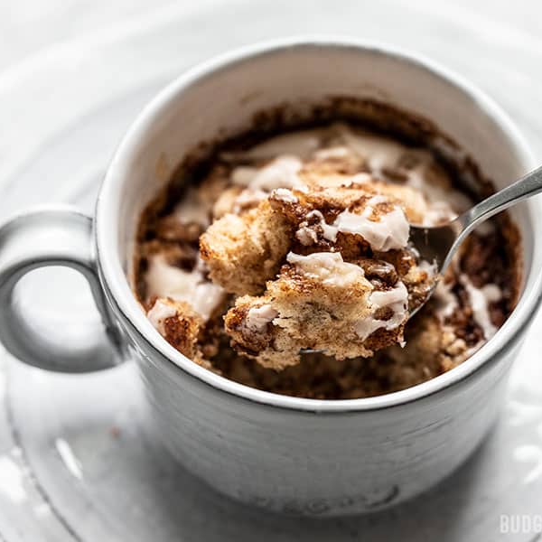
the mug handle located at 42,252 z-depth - 28 centimetres
